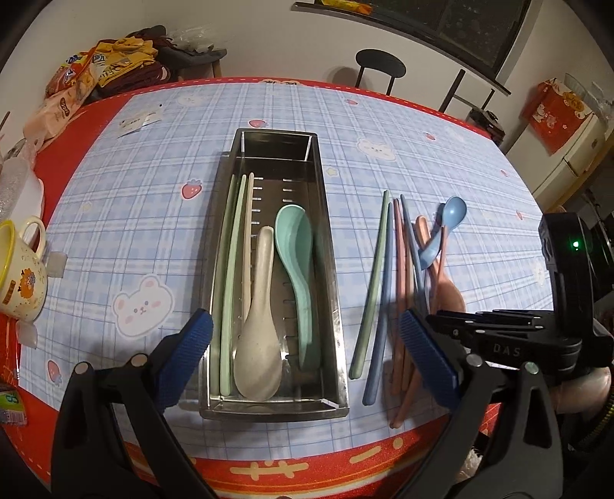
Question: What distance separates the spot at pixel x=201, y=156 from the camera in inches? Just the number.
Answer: 11

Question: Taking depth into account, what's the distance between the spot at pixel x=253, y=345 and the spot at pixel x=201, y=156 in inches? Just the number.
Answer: 10

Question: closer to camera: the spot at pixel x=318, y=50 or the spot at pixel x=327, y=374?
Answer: spot at pixel x=327, y=374

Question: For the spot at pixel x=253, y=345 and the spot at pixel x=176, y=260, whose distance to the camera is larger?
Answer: spot at pixel x=176, y=260

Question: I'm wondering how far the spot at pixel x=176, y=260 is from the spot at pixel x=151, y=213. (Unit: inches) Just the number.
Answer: 3

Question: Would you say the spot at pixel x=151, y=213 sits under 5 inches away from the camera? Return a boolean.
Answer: false

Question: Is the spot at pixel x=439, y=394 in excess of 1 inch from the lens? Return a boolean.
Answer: true

